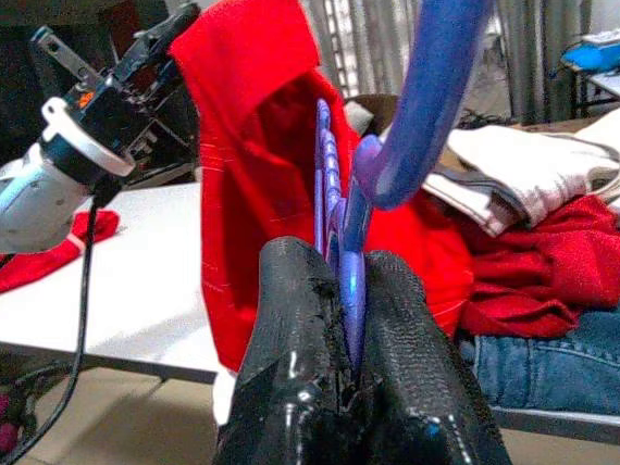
**Determine whether the surface at (184, 375) or the surface at (362, 298) is closer to the camera.**
the surface at (362, 298)

**Determine whether the surface at (493, 208) or the surface at (153, 326) is closer to the camera.**
the surface at (493, 208)

**Determine whether the surface at (202, 367) or the surface at (568, 243) is closer to the camera.**
the surface at (568, 243)

**Find the distance between the surface at (366, 162) and the surface at (493, 208). In inches, please. A rough figure will do.**
approximately 12 inches

**How far apart are the surface at (184, 375) and the surface at (202, 367) in real space, point to point? In inches, please. A rough figure will do.**
approximately 1 inch

**how about the surface at (366, 162), is it farther than 5.5 inches from the camera
True or false?**
false

